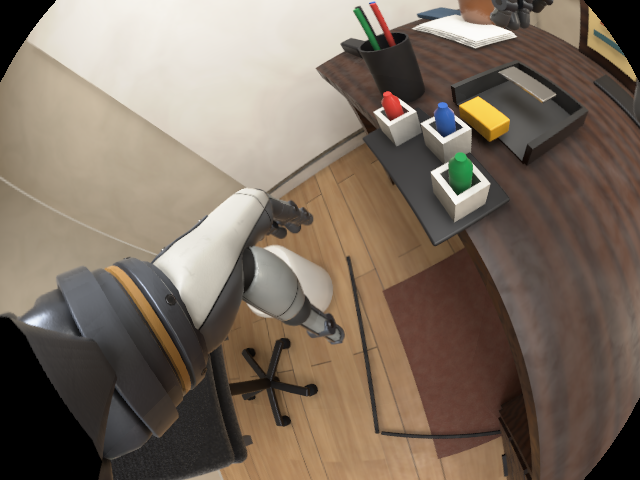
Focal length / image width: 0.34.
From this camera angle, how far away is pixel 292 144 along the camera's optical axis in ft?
3.937

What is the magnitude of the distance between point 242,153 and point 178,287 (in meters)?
1.276

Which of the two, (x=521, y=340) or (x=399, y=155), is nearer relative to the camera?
(x=521, y=340)

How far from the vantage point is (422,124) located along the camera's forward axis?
0.811ft

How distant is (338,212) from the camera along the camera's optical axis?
1.299 metres

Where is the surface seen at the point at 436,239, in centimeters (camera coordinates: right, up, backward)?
(14.3, 0.1, -23.7)

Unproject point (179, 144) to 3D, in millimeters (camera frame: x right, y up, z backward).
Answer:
(-844, 574, -1010)

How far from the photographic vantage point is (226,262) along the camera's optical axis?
8.0cm

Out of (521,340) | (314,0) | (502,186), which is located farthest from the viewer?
(314,0)

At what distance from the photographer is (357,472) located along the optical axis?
64.8 centimetres

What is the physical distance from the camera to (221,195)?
4.782 feet

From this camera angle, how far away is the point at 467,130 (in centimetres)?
20.8

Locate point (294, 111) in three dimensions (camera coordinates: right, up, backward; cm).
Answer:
(-13.8, 69.8, -101.8)

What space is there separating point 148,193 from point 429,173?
1689 millimetres

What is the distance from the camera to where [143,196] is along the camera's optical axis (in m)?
1.184

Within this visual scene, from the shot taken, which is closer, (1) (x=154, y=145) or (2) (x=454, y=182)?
(2) (x=454, y=182)

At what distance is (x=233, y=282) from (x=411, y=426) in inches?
44.41

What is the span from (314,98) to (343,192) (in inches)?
23.80

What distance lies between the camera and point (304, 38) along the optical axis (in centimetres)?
68.1

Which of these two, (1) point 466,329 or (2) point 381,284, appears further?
(2) point 381,284

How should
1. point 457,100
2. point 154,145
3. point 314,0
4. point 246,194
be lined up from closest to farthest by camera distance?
point 246,194 → point 457,100 → point 314,0 → point 154,145

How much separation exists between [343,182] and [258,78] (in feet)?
2.700

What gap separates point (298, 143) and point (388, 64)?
1.006m
